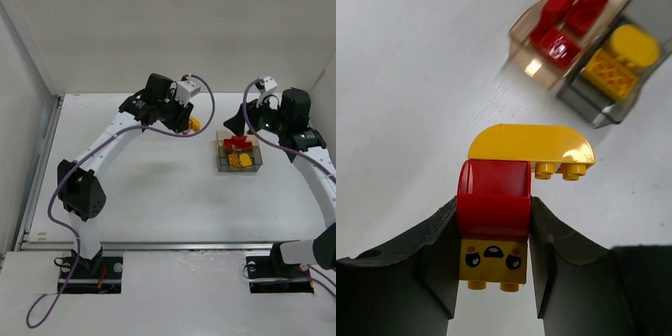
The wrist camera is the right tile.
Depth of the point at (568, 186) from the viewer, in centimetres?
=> 36.2cm
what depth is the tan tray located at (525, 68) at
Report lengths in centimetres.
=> 36.0cm
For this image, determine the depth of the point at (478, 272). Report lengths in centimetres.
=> 12.3cm
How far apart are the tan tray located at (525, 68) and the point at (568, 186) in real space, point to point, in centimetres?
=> 16.6cm
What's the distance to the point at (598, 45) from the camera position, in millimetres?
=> 348mm
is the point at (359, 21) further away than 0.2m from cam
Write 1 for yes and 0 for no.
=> 1
